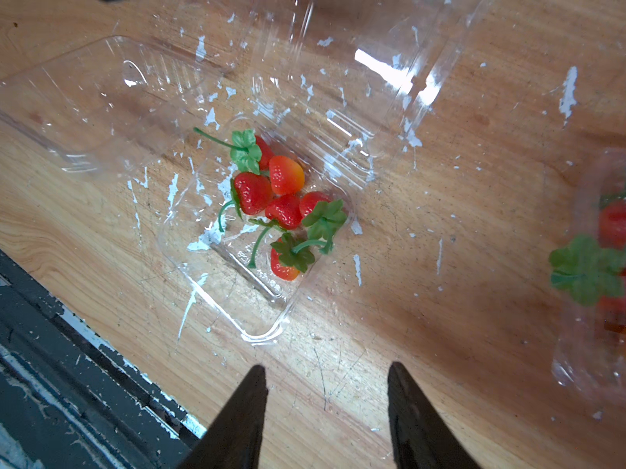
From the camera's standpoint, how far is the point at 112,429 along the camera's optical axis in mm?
220

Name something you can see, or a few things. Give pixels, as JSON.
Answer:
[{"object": "open clear container", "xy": [213, 284]}]

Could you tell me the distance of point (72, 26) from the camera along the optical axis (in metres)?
0.25

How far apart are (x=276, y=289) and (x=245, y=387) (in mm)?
104

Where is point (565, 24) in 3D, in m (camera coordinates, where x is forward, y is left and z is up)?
(0.146, -0.152, 0.118)

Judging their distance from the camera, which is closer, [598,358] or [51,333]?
[598,358]

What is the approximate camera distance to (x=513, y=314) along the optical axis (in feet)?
0.48

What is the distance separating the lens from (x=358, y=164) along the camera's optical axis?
0.575 feet

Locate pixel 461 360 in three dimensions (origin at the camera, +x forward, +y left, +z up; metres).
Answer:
(0.153, -0.090, -0.071)

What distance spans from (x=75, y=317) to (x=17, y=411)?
9.0 cm

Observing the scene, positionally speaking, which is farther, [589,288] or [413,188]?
[413,188]

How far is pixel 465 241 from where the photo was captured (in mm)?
156

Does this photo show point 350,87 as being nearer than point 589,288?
No

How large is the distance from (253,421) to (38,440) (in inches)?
10.93

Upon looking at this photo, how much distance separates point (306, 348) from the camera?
0.18 metres

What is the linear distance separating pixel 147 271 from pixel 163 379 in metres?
0.08

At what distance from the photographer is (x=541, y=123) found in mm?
147

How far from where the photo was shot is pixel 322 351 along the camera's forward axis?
176mm
